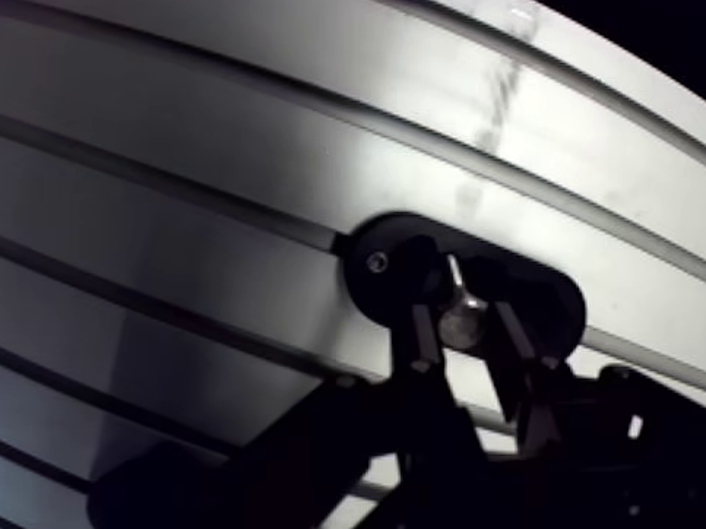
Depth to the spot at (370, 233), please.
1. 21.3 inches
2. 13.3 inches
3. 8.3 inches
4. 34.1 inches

3

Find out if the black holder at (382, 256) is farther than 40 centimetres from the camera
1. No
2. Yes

1

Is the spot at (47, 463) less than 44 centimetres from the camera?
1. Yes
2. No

1

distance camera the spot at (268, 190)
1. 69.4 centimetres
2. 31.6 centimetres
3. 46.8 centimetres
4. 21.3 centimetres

4

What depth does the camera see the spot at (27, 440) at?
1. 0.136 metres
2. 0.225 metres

2

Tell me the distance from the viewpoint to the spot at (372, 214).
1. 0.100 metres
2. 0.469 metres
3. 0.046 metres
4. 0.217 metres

4

